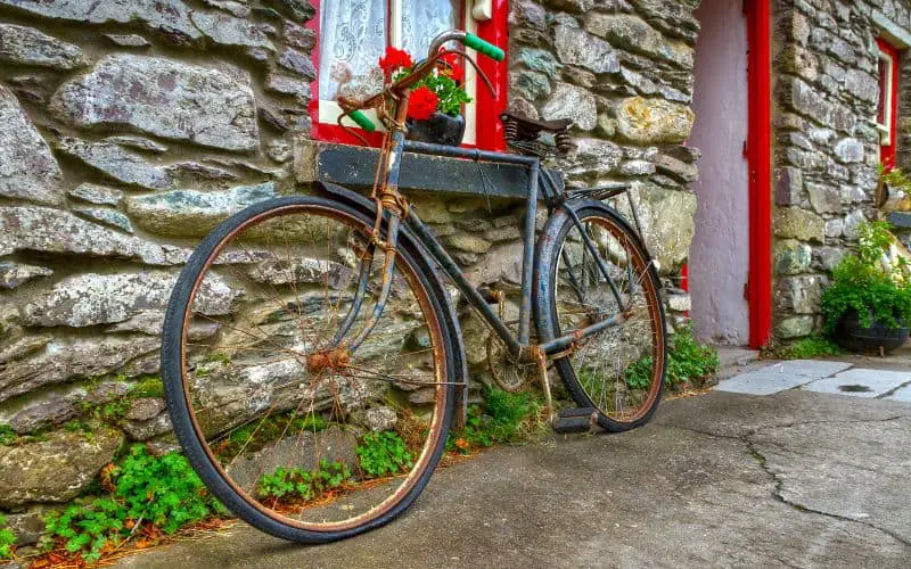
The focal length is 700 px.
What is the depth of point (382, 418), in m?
2.447
